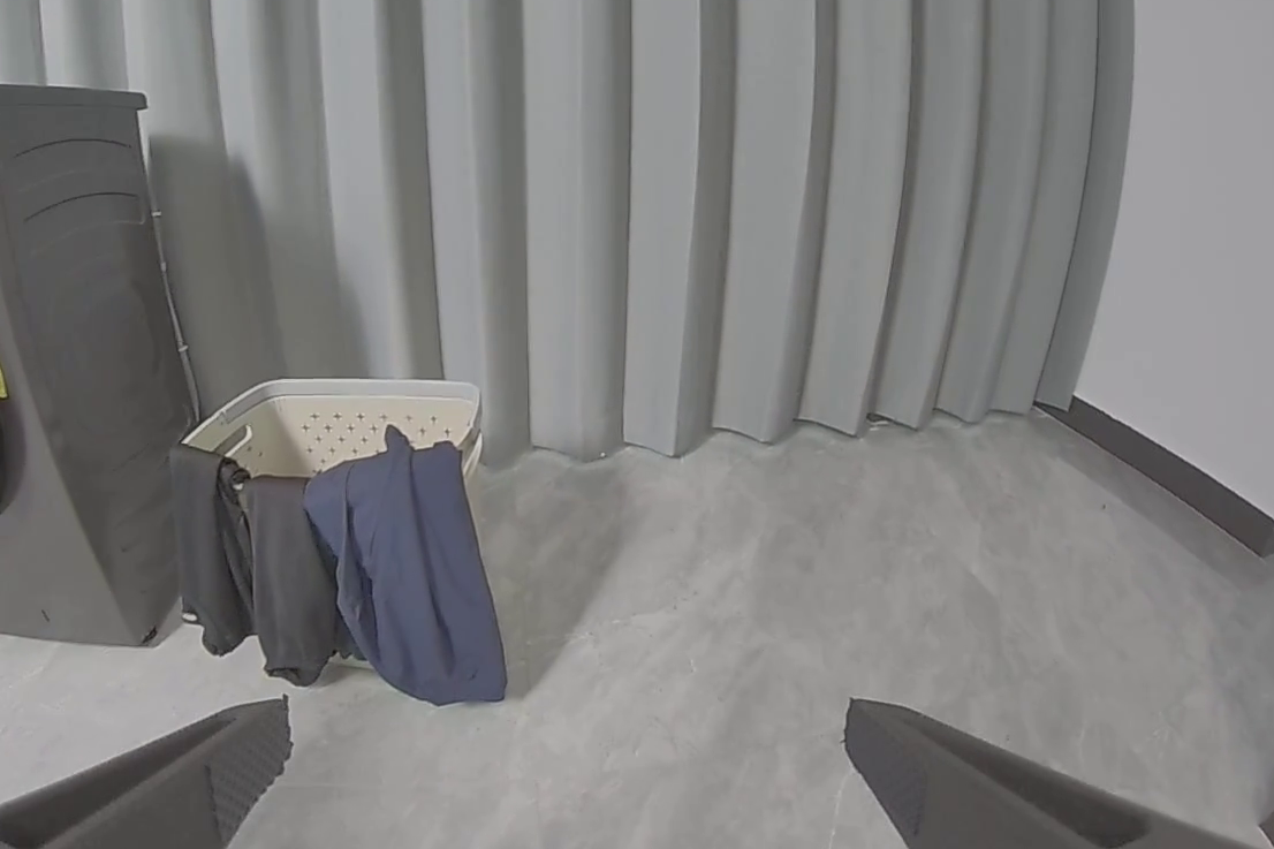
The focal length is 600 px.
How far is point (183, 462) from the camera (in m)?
0.667
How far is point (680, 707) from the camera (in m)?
0.735
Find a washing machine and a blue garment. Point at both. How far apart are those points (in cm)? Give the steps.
Washing machine: at (65, 372), depth: about 67.3 cm
Blue garment: at (395, 527), depth: about 63.3 cm
Gap across the image: about 51.9 cm
Depth gap = 67.3 - 63.3 = 4.0 cm
Straight-line distance = sqrt(gap across the image^2 + depth gap^2) = sqrt(51.9^2 + 4.0^2) = 52.1 cm
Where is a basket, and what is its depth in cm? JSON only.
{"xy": [303, 422], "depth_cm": 91.5}
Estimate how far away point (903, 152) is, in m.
1.083
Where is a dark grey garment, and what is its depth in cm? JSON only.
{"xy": [203, 483], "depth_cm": 65.8}
